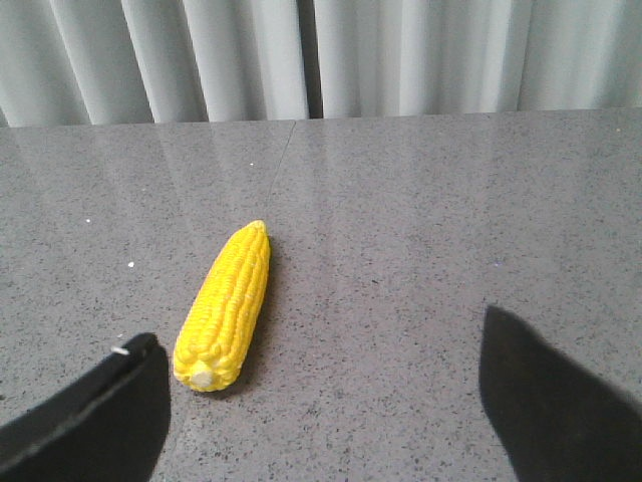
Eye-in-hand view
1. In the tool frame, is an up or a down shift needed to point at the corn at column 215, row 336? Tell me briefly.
It's down.
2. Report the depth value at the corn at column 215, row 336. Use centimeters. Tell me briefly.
That's 32.2 centimeters.
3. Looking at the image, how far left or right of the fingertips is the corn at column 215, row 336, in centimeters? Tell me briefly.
It's 7.1 centimeters left.
